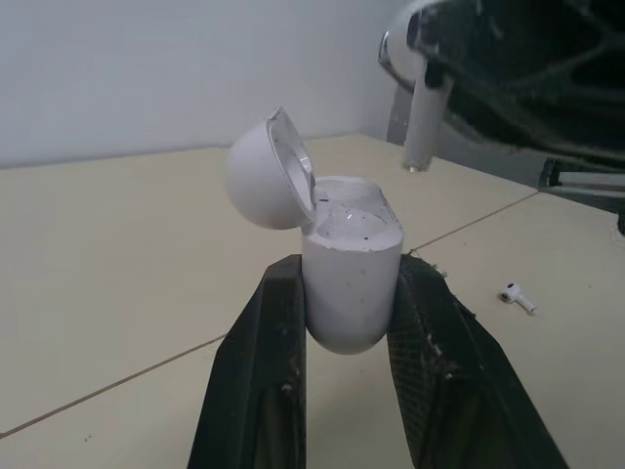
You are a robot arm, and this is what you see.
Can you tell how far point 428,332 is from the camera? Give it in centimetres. 6.3 centimetres.
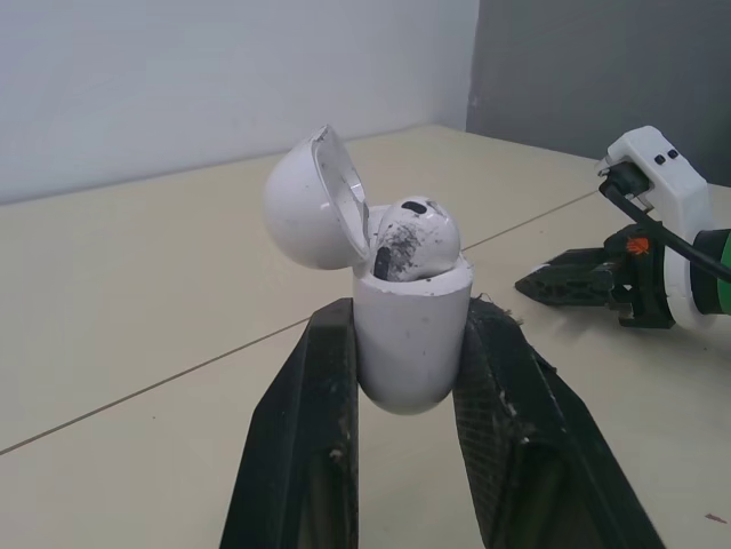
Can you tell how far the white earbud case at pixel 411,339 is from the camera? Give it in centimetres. 7.3 centimetres.
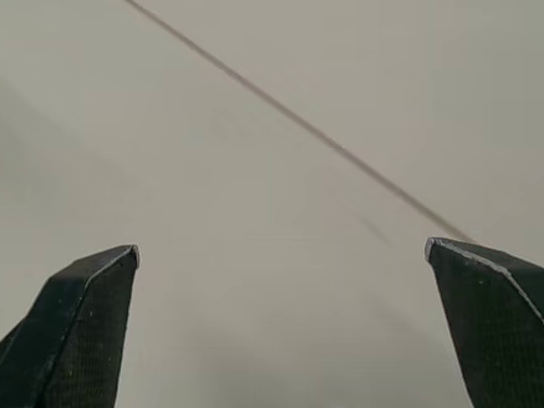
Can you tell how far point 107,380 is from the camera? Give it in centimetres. 7.8 centimetres.
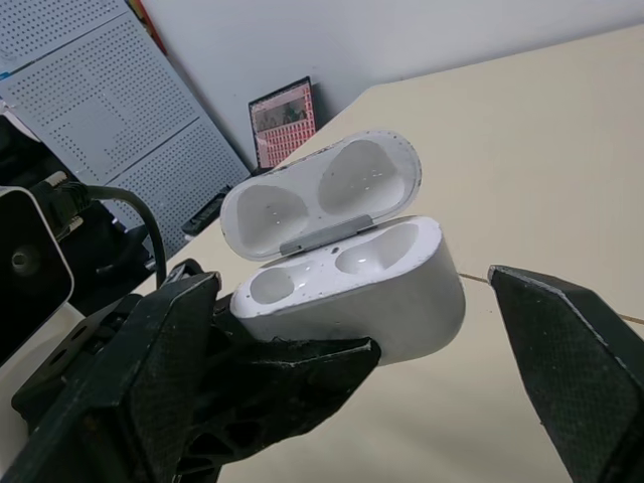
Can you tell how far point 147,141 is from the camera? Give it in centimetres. 119.5 centimetres.
